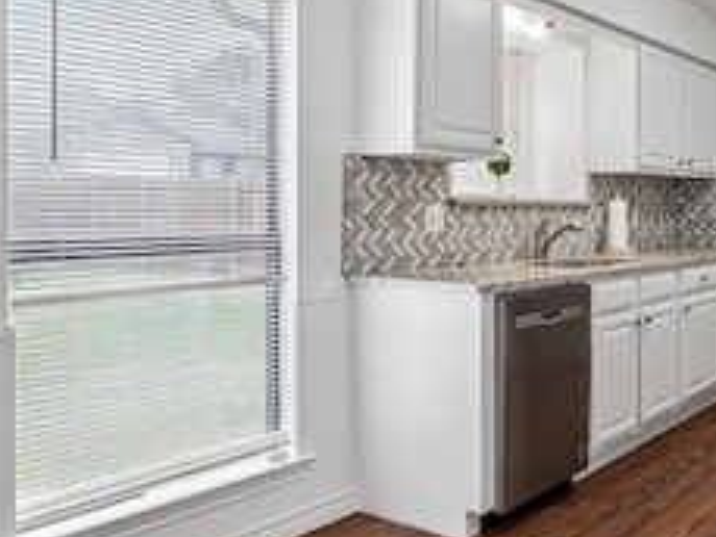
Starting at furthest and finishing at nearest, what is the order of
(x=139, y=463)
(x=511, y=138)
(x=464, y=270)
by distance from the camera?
(x=511, y=138), (x=464, y=270), (x=139, y=463)

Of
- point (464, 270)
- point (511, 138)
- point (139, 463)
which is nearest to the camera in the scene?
point (139, 463)

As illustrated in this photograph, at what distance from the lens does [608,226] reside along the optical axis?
183 inches

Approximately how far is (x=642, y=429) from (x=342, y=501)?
1.48 m

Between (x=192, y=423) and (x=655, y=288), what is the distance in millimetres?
2152

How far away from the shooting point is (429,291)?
303 cm

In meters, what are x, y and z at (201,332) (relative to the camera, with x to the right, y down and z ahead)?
(-0.46, 0.20, 2.91)

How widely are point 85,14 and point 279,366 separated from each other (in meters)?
1.29

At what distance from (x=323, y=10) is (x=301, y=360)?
1282 mm

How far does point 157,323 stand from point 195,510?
0.60 metres

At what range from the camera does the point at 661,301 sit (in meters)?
3.82

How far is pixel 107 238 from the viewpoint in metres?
2.67

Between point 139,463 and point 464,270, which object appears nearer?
point 139,463

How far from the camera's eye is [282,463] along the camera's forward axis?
3042 mm

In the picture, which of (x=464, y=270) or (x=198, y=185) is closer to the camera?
(x=198, y=185)

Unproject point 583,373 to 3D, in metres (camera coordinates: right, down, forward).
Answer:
(0.93, 0.43, 3.28)

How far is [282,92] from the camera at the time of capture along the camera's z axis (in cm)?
307

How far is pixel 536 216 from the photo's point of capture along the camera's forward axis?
427 centimetres

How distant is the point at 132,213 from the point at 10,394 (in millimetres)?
598

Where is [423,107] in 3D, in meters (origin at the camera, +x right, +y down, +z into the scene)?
(0.27, -0.60, 3.10)

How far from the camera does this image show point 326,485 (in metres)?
3.20

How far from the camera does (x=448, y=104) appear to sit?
3.20 meters
